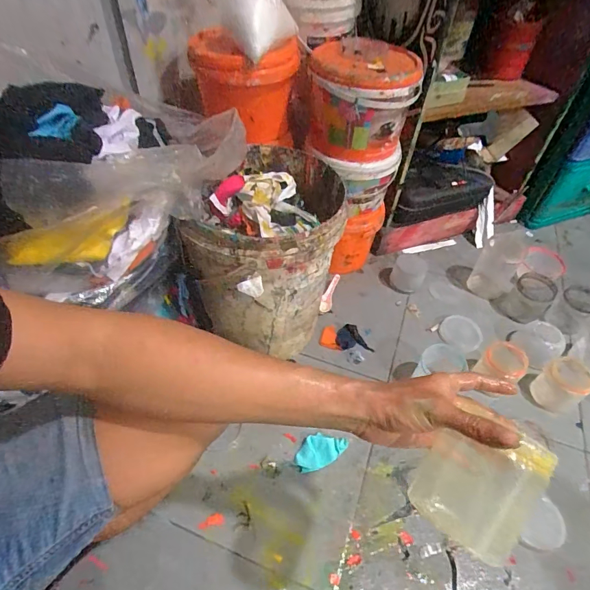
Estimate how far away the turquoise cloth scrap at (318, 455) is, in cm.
74.3
